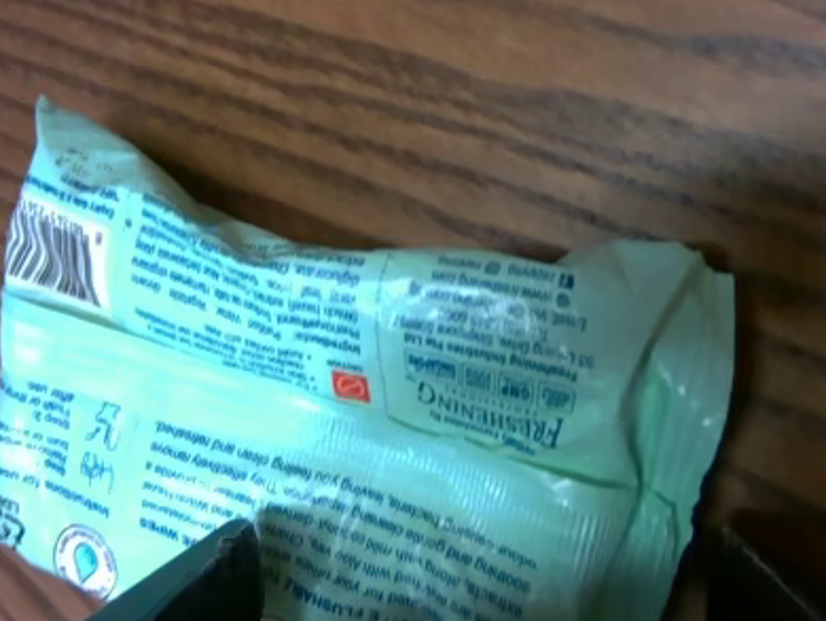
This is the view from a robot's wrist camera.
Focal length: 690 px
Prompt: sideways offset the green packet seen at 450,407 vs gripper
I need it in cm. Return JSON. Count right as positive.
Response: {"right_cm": -0.4}

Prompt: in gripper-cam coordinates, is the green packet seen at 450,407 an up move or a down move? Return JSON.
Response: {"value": "up"}

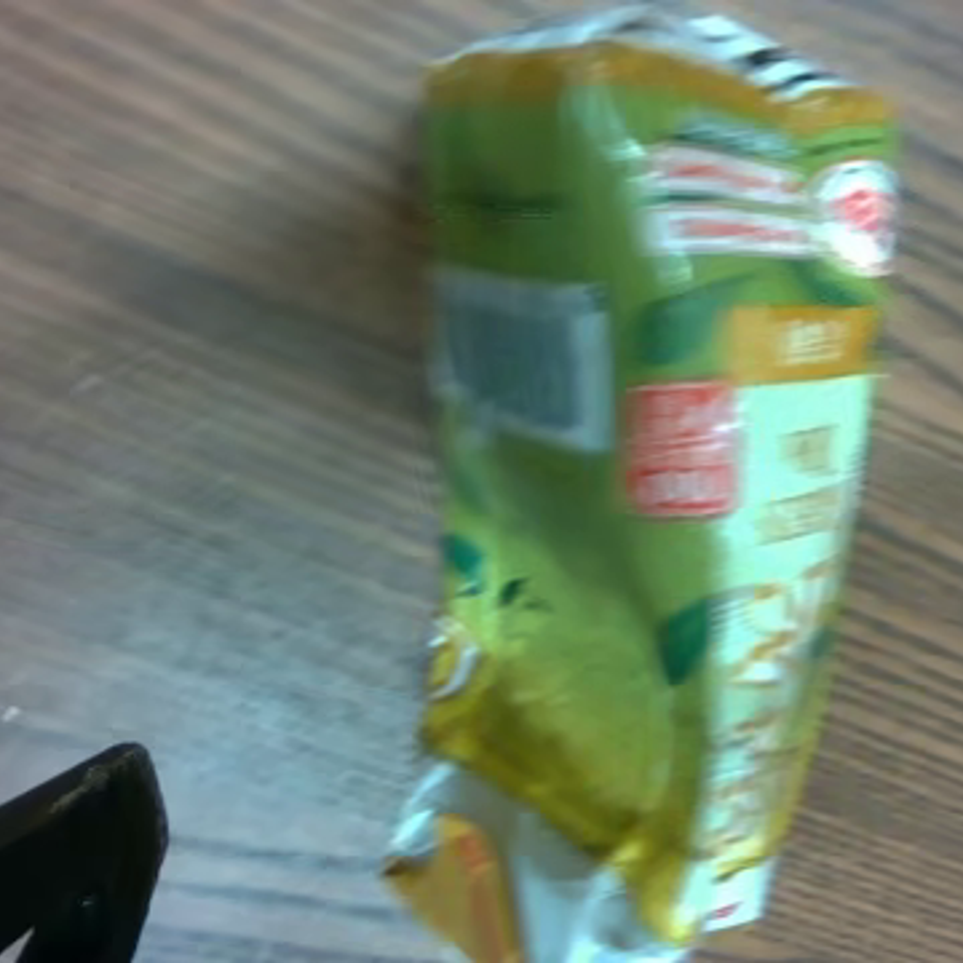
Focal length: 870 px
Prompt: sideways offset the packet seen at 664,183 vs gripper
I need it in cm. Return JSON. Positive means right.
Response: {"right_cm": 0.9}

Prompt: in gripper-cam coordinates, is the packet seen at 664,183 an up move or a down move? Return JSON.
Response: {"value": "up"}

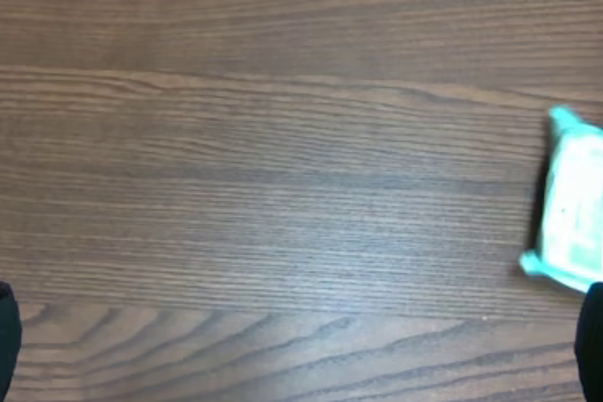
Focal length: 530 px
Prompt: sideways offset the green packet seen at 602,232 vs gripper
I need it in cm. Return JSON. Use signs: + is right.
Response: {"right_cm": 18.7}

